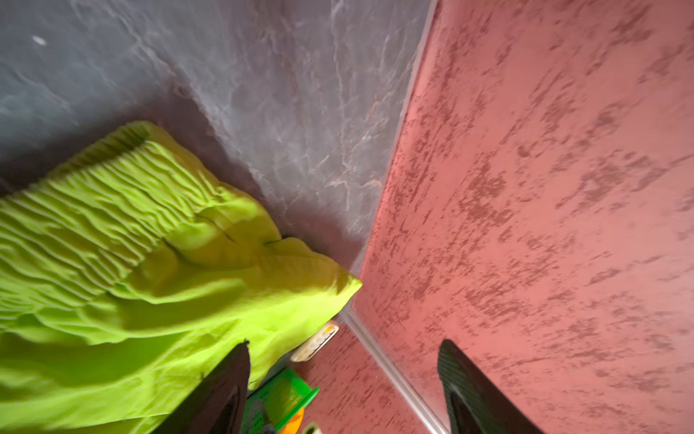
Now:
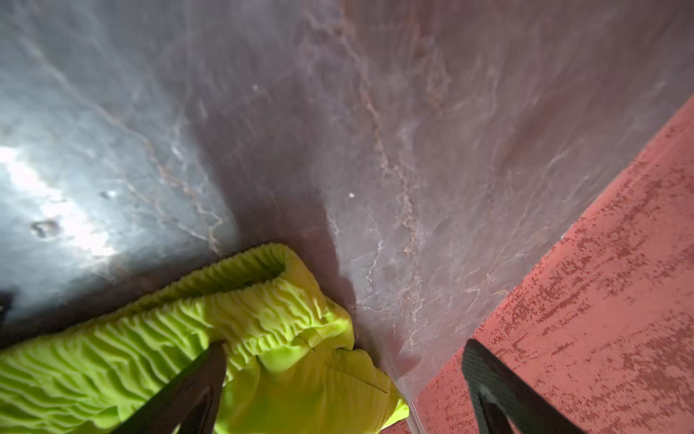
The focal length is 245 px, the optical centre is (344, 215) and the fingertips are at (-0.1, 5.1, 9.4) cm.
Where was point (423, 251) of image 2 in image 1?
[236, 134]
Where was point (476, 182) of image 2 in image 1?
[246, 33]
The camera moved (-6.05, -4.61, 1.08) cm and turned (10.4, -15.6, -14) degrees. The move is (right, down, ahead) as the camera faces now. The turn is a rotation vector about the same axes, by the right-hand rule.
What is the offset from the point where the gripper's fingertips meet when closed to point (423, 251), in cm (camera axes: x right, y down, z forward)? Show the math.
Match in image 1: (236, 134)
Lens distortion: small
With the camera's turn undone = (236, 134) rotated by (-10.4, 15.6, 14) degrees = (326, 171)
Parallax in x = 326 - 423 = -97 px
Pixels from centre = 326 - 344 = -18 px
Depth = (focal length × move right - pixels from centre × move ahead) / parallax = (245 × (-6.05) - (-18) × 1.08) / (-97) = (-1482.25 - (-19.44)) / (-97) = -1462.81 / (-97) = 15.1 cm
Right of the camera = (x - centre x) × depth / focal length = (423 - 344) × 15.1 / 245 = 4.9 cm
Down from the camera = (y - centre y) × depth / focal length = (251 - 215) × 15.1 / 245 = 2.2 cm
From the fingertips = (right, down, depth) - fingertips = (4.9, 2.2, 15.1) - (-0.1, 5.1, 9.4) = (5.0, -2.9, 5.7) cm
Is that point where the fingertips would close? no
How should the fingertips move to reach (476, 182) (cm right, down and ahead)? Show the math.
Match in image 1: (246, 33)
Lens distortion: small
With the camera's turn undone = (246, 33) rotated by (-10.4, 15.6, 14) degrees = (357, 92)
Parallax in x = 357 - 476 = -119 px
Pixels from centre = 357 - 344 = 13 px
Depth = (focal length × move right - pixels from centre × move ahead) / parallax = (245 × (-6.05) - 13 × 1.08) / (-119) = (-1482.25 - 14.04) / (-119) = -1496.29 / (-119) = 12.6 cm
Right of the camera = (x - centre x) × depth / focal length = (476 - 344) × 12.6 / 245 = 6.8 cm
Down from the camera = (y - centre y) × depth / focal length = (182 - 215) × 12.6 / 245 = -1.7 cm
From the fingertips = (right, down, depth) - fingertips = (6.8, -1.7, 12.6) - (-0.1, 5.1, 9.4) = (6.9, -6.8, 3.2) cm
Is that point where the fingertips would close? no
